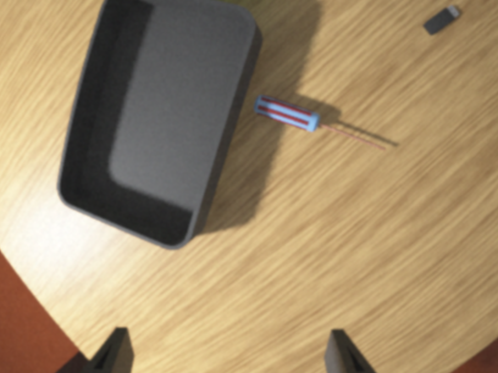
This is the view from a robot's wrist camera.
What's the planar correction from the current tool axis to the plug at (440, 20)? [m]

Shift 0.239 m to the right and 0.140 m up.

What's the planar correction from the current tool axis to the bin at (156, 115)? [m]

Shift 0.092 m to the left and 0.004 m up.

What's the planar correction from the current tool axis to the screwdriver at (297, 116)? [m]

Shift 0.071 m to the right and 0.013 m up.

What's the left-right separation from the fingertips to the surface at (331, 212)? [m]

About 0.116 m to the right, I think.

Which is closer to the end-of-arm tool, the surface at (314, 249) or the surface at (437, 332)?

The nearer one: the surface at (314, 249).

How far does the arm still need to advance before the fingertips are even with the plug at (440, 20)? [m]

It's 0.315 m.

